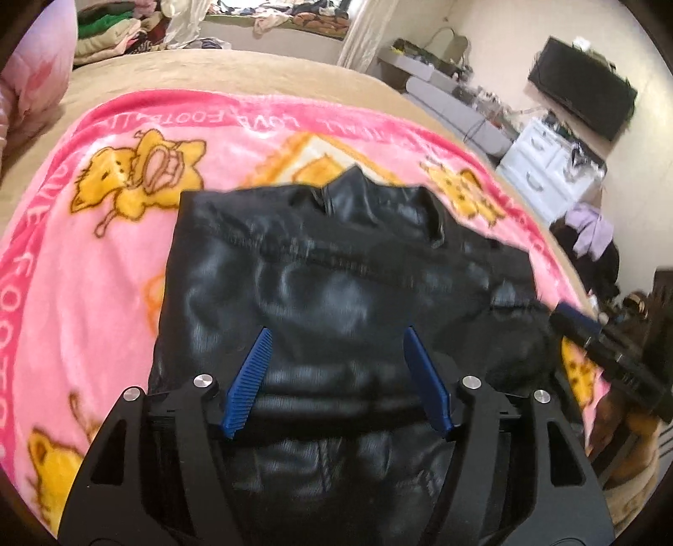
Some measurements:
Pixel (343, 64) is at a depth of 78.0 in.
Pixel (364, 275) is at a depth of 7.8 in.
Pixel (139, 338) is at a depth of 5.7 in.
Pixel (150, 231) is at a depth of 7.9 in.
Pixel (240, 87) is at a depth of 21.0 in.
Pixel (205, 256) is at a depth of 6.4 in.
